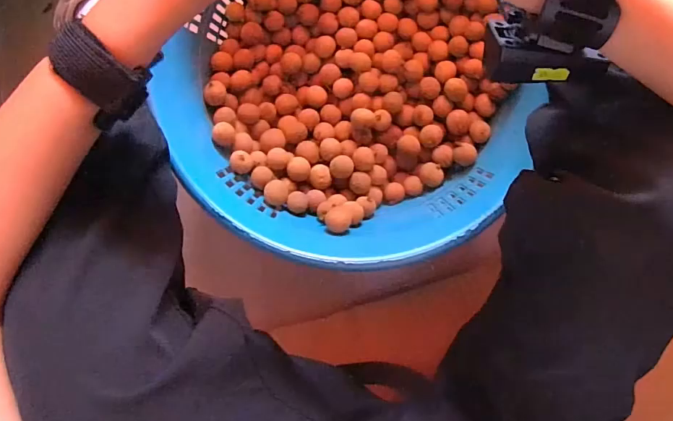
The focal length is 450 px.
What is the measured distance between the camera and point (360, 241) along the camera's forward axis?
37.7 cm

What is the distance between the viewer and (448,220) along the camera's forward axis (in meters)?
0.373

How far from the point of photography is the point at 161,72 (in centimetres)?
35.7

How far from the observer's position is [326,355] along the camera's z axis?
0.490 metres

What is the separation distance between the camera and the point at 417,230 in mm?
376

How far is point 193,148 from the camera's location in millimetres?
374

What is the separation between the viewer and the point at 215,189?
1.210 ft

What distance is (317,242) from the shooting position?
378mm

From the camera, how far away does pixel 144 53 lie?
0.588ft
